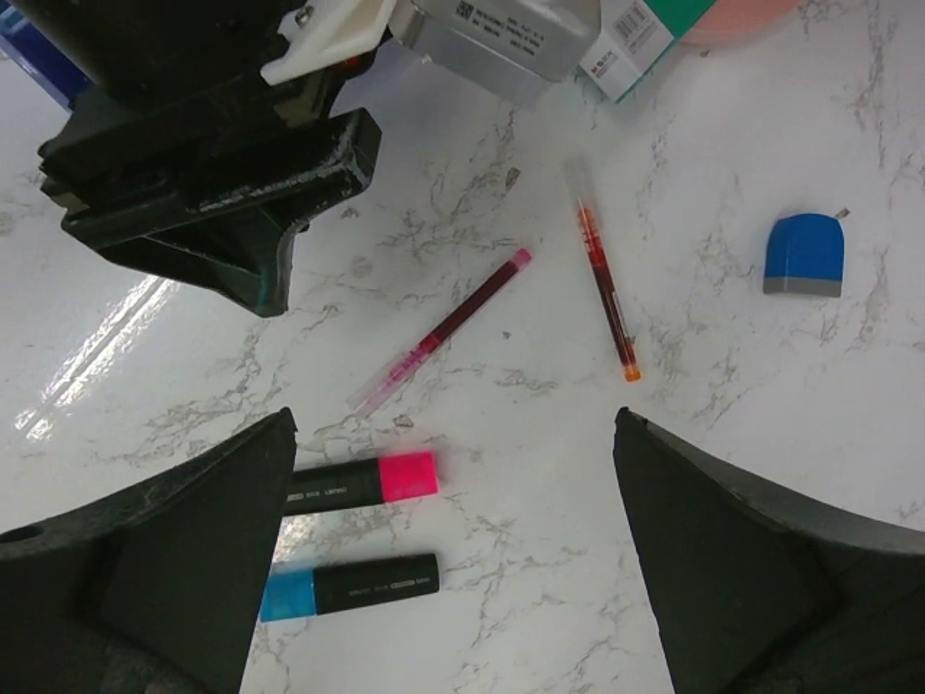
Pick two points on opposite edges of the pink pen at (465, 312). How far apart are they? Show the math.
True size ≈ 14.2 cm
Edges: (354, 411), (531, 255)
Size in the image = √((531 - 354)² + (411 - 255)²) = 236 px
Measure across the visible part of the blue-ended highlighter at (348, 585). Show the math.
True size ≈ 2.4 cm
Edges: (346, 566), (351, 608)
Size in the image = √((351 - 346)² + (608 - 566)²) = 42 px
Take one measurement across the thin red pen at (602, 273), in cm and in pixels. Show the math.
True size ≈ 14.4 cm
Edges: (572, 159), (631, 381)
Size in the image = √((631 - 572)² + (381 - 159)²) = 230 px
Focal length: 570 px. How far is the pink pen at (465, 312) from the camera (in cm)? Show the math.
Distance = focal length · true size / size in the image = 570 · 14.2 / 236 = 34.3 cm
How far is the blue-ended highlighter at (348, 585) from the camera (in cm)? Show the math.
Distance = focal length · true size / size in the image = 570 · 2.4 / 42 = 32.6 cm
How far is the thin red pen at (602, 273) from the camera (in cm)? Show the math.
Distance = focal length · true size / size in the image = 570 · 14.4 / 230 = 35.7 cm
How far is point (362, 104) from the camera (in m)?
0.330
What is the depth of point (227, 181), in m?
0.152
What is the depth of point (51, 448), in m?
0.315
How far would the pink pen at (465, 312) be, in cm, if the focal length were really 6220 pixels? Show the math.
Distance = focal length · true size / size in the image = 6220 · 14.2 / 236 = 374.3 cm
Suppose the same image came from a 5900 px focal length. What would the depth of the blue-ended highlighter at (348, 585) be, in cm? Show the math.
Distance = focal length · true size / size in the image = 5900 · 2.4 / 42 = 337.1 cm
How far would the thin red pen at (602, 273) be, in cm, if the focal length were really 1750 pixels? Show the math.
Distance = focal length · true size / size in the image = 1750 · 14.4 / 230 = 109.6 cm
